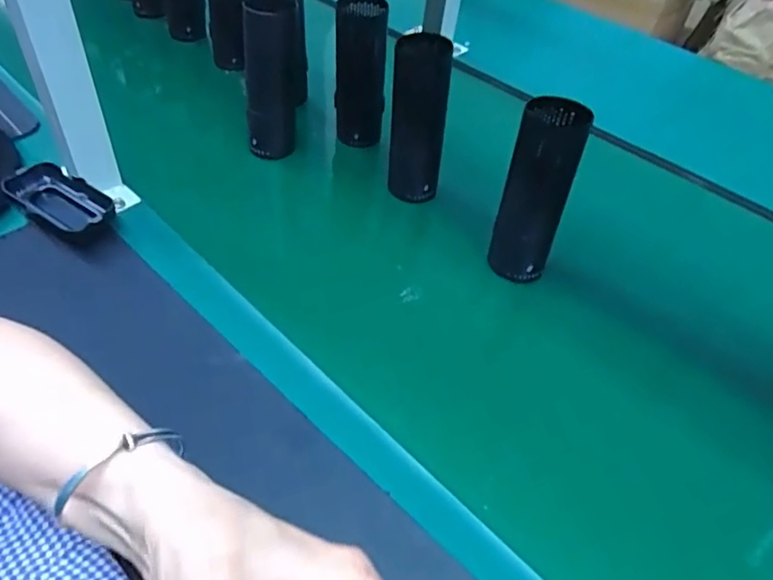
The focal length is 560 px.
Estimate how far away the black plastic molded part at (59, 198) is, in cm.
53.1
